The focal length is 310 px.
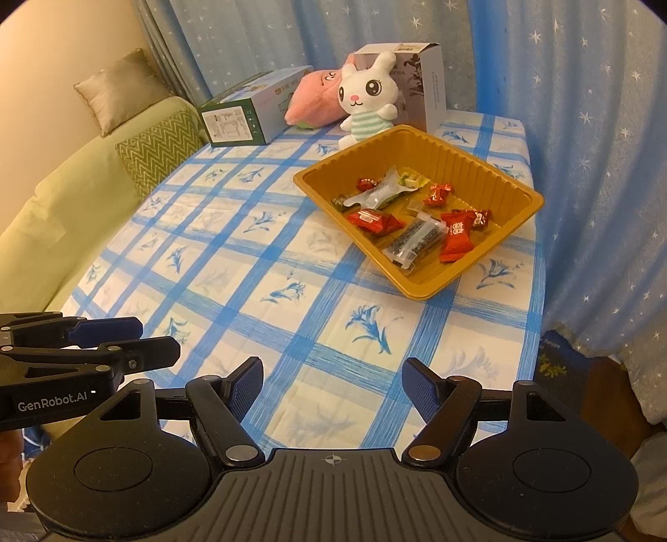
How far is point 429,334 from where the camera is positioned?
1.021 feet

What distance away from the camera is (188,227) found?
537 mm

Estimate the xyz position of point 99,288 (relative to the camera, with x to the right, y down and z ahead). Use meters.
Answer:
(-0.465, -0.001, 0.502)

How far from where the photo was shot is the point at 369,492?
0.047m

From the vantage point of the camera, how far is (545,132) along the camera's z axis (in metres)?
0.516

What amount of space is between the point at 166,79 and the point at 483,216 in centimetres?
174.8

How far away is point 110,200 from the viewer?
46.77 inches

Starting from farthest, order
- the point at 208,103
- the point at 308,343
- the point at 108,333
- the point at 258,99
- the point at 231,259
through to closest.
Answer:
the point at 208,103 > the point at 258,99 > the point at 231,259 > the point at 308,343 > the point at 108,333

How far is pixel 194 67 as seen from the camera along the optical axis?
1146mm

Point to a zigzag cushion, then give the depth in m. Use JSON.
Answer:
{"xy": [160, 147], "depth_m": 1.173}

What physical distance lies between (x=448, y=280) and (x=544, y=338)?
987mm

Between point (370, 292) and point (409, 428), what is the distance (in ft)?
0.530

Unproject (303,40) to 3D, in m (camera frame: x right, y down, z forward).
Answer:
(-0.089, -0.783, 0.754)

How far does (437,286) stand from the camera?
0.269 metres

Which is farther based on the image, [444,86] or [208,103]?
[208,103]

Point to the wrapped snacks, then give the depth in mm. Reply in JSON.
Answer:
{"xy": [418, 238], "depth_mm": 358}

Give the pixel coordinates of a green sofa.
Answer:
[62, 217]

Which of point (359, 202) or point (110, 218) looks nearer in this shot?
point (359, 202)

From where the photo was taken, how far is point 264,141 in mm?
659

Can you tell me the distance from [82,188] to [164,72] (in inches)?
30.18
